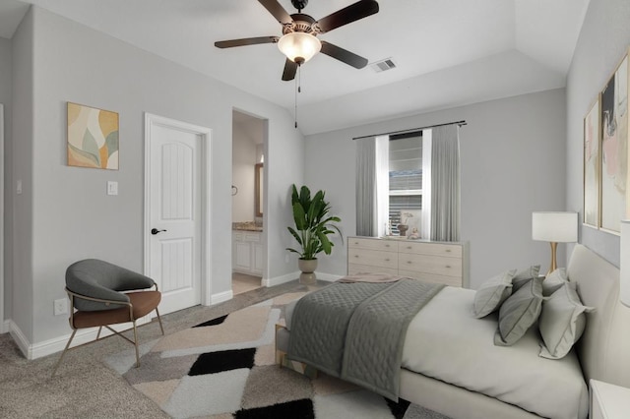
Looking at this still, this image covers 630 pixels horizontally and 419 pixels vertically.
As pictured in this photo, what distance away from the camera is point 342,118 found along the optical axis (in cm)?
484

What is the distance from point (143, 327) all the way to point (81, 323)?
0.96 meters

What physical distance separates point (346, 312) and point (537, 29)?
2774 mm

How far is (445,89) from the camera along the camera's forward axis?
12.5 ft

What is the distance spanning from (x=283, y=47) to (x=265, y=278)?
11.2 ft

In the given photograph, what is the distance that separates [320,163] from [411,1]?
3.12m

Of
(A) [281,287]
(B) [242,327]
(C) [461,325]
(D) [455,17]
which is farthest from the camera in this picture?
(A) [281,287]

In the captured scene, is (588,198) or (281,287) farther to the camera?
(281,287)

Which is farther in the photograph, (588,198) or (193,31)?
(193,31)

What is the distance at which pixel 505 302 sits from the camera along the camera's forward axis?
1782 mm

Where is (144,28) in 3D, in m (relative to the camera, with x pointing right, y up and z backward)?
(-1.53, 1.63, -2.80)

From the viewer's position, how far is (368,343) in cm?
184

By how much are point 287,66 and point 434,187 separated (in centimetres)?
256

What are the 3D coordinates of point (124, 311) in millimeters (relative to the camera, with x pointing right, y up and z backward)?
(-1406, -752, -2303)

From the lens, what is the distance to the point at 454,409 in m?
1.60

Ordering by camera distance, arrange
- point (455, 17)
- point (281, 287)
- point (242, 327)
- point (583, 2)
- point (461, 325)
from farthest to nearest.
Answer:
point (281, 287), point (242, 327), point (455, 17), point (583, 2), point (461, 325)

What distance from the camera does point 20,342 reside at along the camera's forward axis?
8.71ft

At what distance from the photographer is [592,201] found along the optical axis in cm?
205

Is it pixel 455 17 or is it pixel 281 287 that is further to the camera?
pixel 281 287

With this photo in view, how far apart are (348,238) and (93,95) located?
343cm

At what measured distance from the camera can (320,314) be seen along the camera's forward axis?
2078 mm

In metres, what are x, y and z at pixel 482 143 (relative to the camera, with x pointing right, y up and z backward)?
(2.10, 0.83, -3.89)

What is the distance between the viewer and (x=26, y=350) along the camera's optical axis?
2.51 metres
